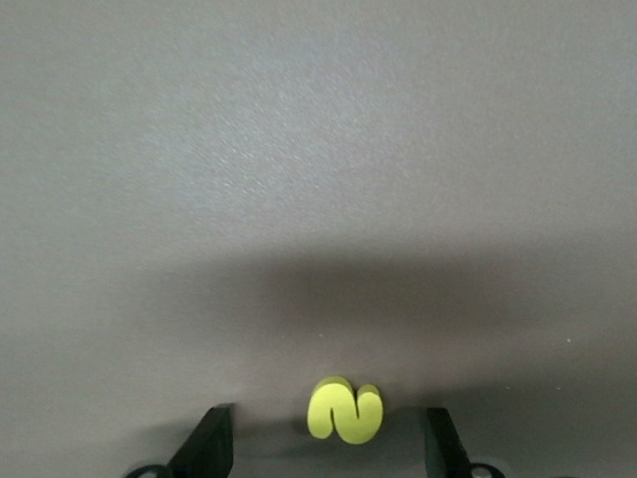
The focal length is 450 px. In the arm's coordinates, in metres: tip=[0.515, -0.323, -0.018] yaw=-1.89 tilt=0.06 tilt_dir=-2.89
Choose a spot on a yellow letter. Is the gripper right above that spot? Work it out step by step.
Yellow letter: at (333, 410)
Where the gripper would land: (327, 426)
Offset right in the image: about 0.003 m
Offset up in the image: about 0.013 m
Image right, in the arm's axes = (cos(yaw), sin(yaw)) = (cos(-1.89), sin(-1.89)) = (-0.314, -0.949)
Image up, in the arm's axes = (-sin(yaw), cos(yaw)) = (0.949, -0.314)
Move = offset right * image right + offset up * image up = 0.003 * (-0.314, -0.949) + 0.013 * (0.949, -0.314) = (0.011, -0.007) m
Goal = tip + move = (0.515, -0.323) + (0.011, -0.007) = (0.526, -0.330) m
Distance to move = sqrt(0.011^2 + (-0.007)^2) = 0.013 m
Lined up (within 0.02 m)? 0.013 < 0.02, so yes
